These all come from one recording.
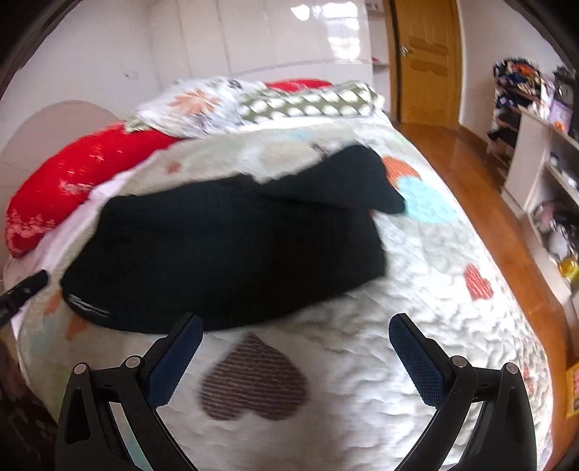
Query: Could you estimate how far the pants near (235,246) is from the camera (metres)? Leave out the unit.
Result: 0.216
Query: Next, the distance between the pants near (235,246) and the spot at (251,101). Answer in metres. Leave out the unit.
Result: 0.564
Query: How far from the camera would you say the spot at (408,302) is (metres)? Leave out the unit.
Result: 0.162
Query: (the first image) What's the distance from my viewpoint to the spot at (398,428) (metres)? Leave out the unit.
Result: 0.097
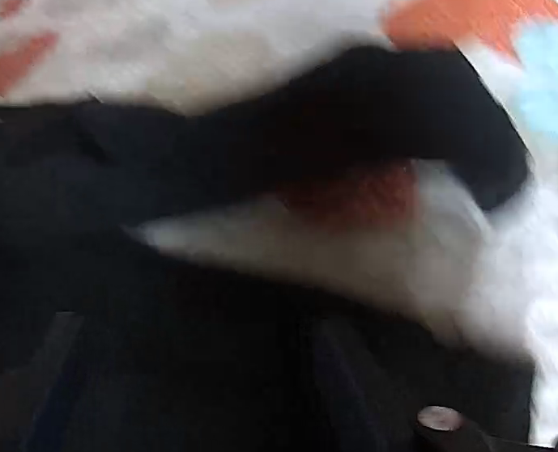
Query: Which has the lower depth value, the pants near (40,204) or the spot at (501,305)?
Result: spot at (501,305)
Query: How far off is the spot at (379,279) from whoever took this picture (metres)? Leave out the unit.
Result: 0.184
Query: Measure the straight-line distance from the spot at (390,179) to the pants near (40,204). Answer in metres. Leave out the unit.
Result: 0.159
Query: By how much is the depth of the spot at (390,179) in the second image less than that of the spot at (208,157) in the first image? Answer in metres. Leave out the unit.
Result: 0.245
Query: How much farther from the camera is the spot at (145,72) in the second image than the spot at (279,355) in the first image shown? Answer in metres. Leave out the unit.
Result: 0.148
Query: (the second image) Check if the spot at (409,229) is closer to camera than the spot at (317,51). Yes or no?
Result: yes
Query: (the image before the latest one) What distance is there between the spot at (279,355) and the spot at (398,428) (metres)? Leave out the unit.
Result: 0.101
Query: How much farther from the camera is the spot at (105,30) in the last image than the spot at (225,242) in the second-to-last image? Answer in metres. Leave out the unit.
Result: 0.128
